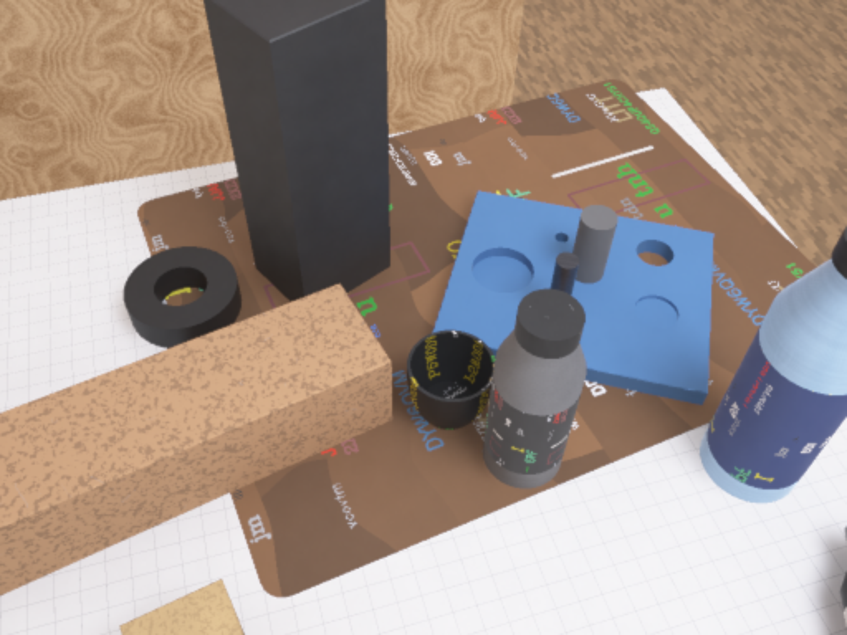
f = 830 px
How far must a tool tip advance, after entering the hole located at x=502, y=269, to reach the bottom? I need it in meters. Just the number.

0.008

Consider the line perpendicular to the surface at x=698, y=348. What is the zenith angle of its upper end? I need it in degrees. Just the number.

0

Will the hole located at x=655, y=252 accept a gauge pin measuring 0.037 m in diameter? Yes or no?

no

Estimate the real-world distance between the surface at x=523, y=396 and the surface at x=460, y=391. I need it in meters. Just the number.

0.101

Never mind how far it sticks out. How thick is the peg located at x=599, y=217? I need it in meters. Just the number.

0.022

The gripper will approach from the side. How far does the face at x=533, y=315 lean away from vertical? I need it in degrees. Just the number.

90

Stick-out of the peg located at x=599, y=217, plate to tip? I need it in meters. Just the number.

0.046

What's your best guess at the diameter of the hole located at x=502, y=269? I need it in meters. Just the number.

0.040

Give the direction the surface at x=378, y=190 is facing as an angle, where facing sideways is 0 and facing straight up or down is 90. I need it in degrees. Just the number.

0

